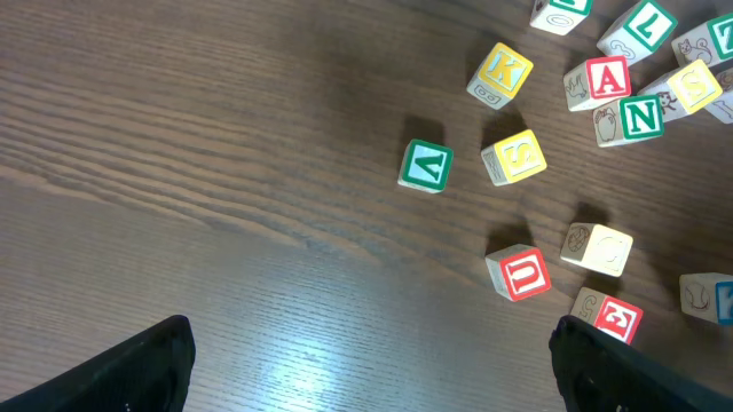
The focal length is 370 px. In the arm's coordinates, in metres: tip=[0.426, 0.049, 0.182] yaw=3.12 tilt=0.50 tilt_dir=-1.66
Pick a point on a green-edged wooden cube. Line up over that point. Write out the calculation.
Green-edged wooden cube: at (428, 158)
Going straight down, the gripper lands at: (358, 262)
Offset right in the picture ≈ 0.047 m
Offset up in the picture ≈ 0.076 m
Picture right, in the arm's axes = (cos(yaw), sin(yaw)) = (cos(3.12), sin(3.12)) = (-1.000, 0.022)
Picture up, in the arm's axes = (-sin(yaw), cos(yaw)) = (-0.022, -1.000)
Move = offset right * picture right + offset up * picture up = 0.047 * (-1.000, 0.022) + 0.076 * (-0.022, -1.000) = (-0.049, -0.075) m
Goal = tip + move = (0.426, 0.049) + (-0.049, -0.075) = (0.377, -0.026) m
Distance to move = sqrt((-0.049)^2 + (-0.075)^2) = 0.090 m
Already lined up (within 0.02 m)? 0.090 >= 0.02, so no
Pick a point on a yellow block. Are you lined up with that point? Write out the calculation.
Yellow block: at (505, 70)
Going straight down, the gripper lands at: (358, 262)
Offset right in the picture ≈ 0.101 m
Offset up in the picture ≈ 0.139 m
Picture right, in the arm's axes = (cos(yaw), sin(yaw)) = (cos(3.12), sin(3.12)) = (-1.000, 0.022)
Picture up, in the arm's axes = (-sin(yaw), cos(yaw)) = (-0.022, -1.000)
Move = offset right * picture right + offset up * picture up = 0.101 * (-1.000, 0.022) + 0.139 * (-0.022, -1.000) = (-0.104, -0.137) m
Goal = tip + move = (0.426, 0.049) + (-0.104, -0.137) = (0.322, -0.088) m
Distance to move = sqrt((-0.104)^2 + (-0.137)^2) = 0.172 m
Lined up (within 0.02 m)? 0.172 >= 0.02, so no
